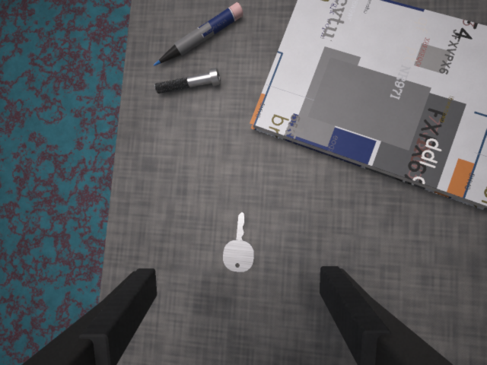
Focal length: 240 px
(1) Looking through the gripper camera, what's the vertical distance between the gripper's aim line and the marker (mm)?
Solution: I'd say 171 mm up.
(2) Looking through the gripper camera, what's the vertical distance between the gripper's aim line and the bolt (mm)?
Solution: I'd say 124 mm up.
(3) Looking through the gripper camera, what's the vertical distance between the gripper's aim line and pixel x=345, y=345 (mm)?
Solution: I'd say 106 mm down.
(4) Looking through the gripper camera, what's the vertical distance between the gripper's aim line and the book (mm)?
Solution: I'd say 108 mm up.
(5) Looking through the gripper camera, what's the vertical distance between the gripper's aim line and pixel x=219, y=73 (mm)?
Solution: I'd say 135 mm up.
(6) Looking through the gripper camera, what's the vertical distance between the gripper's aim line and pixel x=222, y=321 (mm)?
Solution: I'd say 94 mm down.
